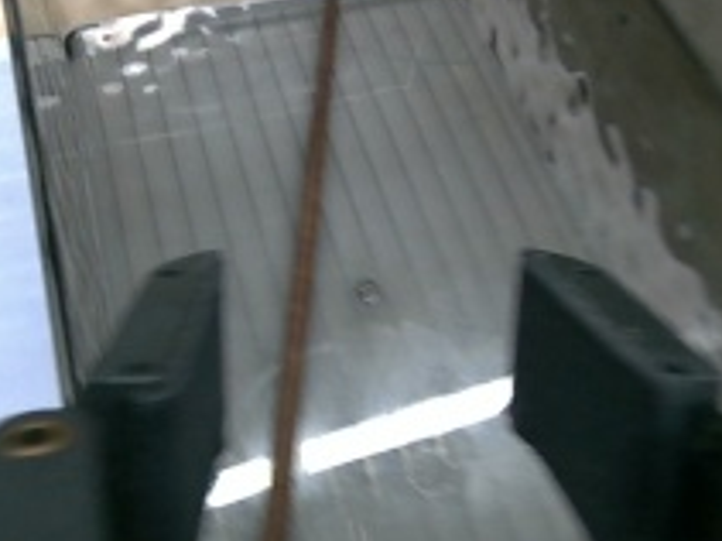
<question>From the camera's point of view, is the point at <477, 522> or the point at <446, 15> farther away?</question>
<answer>The point at <446, 15>.</answer>
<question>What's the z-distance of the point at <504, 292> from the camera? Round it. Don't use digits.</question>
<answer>Twenty-three centimetres.</answer>
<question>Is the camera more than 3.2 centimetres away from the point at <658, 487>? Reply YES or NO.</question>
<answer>YES.</answer>
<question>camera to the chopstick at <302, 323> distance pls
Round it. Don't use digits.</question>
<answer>Twenty-one centimetres.</answer>
